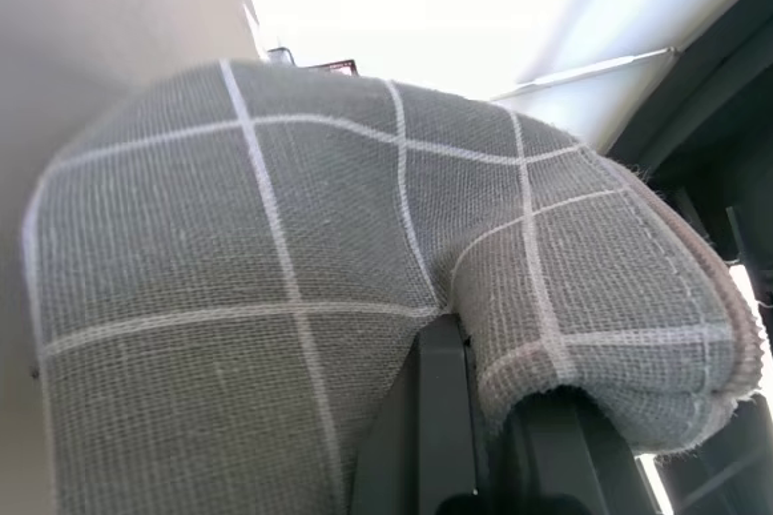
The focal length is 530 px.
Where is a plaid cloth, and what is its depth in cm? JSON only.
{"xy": [268, 306], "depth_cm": 8.1}
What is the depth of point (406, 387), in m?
0.072
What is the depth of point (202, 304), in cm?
7.7
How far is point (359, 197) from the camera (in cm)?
10.3
